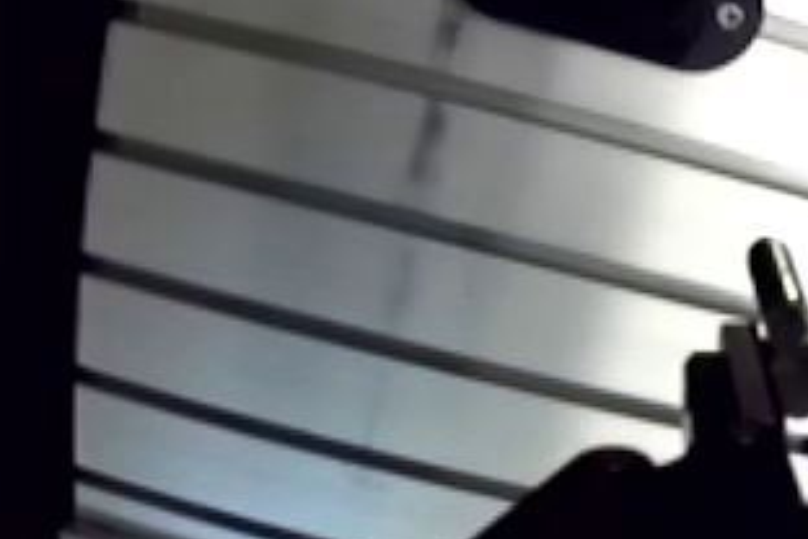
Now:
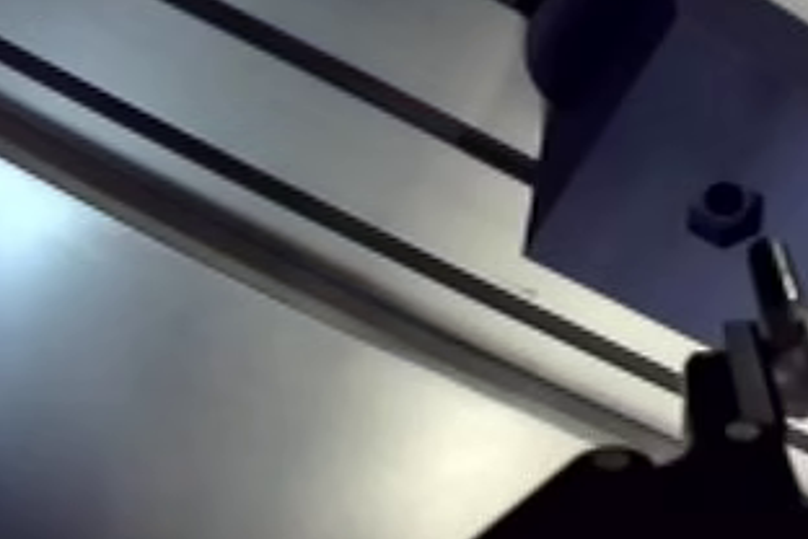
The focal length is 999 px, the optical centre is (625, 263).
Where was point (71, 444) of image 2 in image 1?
out of view
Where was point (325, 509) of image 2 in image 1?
out of view
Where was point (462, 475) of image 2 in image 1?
out of view
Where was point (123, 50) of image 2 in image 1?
out of view
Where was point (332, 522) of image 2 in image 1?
out of view
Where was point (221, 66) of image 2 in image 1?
out of view
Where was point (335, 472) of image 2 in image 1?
out of view
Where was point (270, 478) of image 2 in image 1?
out of view
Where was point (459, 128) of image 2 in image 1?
out of view
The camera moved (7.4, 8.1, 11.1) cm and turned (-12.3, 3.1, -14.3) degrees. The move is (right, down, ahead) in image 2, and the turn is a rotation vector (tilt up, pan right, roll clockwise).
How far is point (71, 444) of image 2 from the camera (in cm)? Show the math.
Same point in image 1: out of view, so can't triangulate
Depth ≈ 37.3 cm
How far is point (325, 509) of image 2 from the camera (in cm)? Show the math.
Same point in image 1: out of view, so can't triangulate
Depth ≈ 39.1 cm
